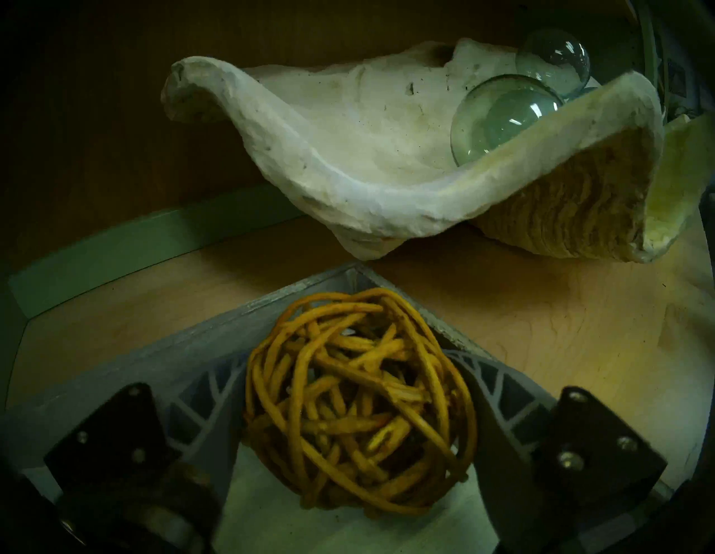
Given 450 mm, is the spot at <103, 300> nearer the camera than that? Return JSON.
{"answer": true}
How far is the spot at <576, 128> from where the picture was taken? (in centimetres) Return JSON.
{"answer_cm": 6.9}
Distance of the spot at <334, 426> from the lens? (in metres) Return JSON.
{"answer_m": 0.076}
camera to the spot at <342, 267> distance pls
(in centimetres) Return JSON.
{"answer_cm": 16.3}
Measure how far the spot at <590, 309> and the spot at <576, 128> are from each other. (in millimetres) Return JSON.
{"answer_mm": 180}
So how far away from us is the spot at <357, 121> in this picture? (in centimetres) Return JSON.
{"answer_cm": 24.8}
